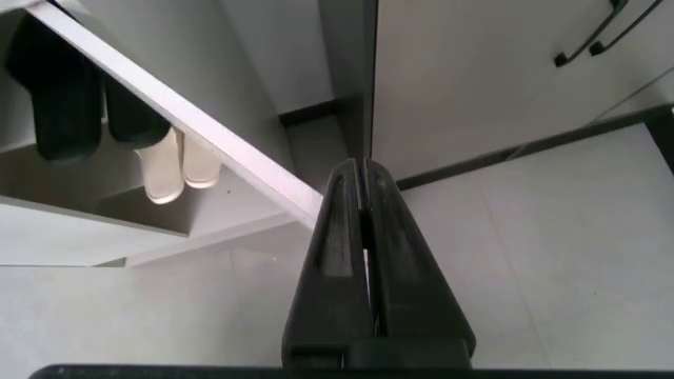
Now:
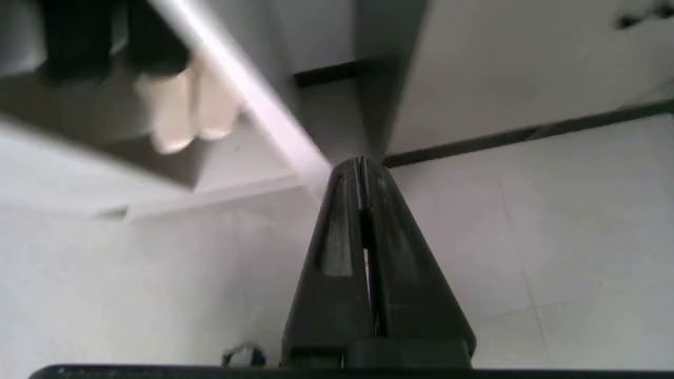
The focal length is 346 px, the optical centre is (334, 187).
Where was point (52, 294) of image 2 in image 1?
[57, 347]
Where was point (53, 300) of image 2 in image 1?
[58, 353]
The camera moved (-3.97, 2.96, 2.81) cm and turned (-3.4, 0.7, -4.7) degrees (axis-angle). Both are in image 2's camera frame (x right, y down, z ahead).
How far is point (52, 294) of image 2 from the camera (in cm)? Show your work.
Same point in image 1: (57, 347)
Lens distortion: small
Without the rotation = (57, 347) rotated by (3.4, -0.7, 4.7) degrees = (45, 301)
Shift in x = 45 - 52 = -7 px, too small to triangulate
Estimated depth ≈ 86.9 cm
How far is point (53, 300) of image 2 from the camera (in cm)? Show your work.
Same point in image 1: (58, 353)
Lens distortion: small
Without the rotation = (58, 353) rotated by (3.4, -0.7, 4.7) degrees = (46, 307)
Shift in x = 46 - 53 = -7 px, too small to triangulate
Estimated depth ≈ 86.6 cm
